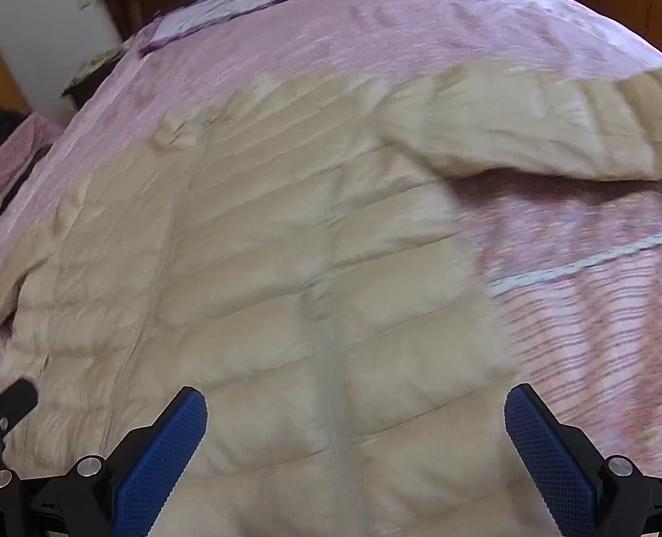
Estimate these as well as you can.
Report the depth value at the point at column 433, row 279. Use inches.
7.0
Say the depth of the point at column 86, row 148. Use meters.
0.608
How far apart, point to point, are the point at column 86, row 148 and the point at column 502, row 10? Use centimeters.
95.6
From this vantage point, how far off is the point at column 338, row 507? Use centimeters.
12.2
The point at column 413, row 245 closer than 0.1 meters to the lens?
No
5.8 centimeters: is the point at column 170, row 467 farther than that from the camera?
Yes
